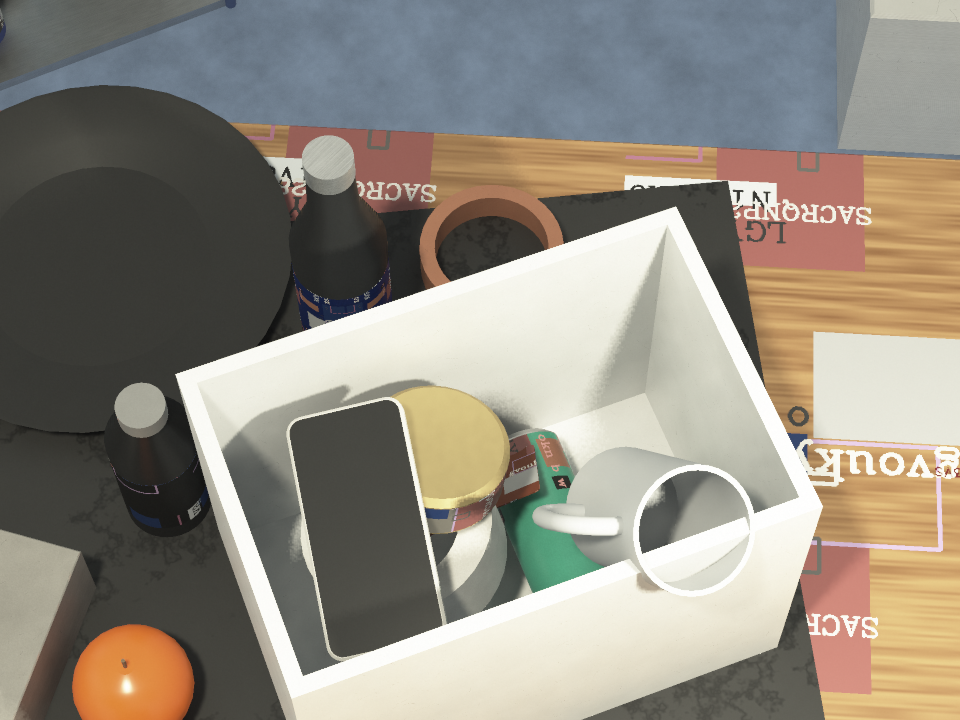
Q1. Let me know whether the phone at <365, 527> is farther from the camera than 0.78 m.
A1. Yes

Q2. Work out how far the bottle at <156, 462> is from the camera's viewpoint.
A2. 1.36 m

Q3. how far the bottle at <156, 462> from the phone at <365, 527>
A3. 0.16 m

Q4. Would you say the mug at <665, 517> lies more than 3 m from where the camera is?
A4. No

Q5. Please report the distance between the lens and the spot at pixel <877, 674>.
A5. 1.40 m

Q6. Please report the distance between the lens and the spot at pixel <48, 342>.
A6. 1.51 m

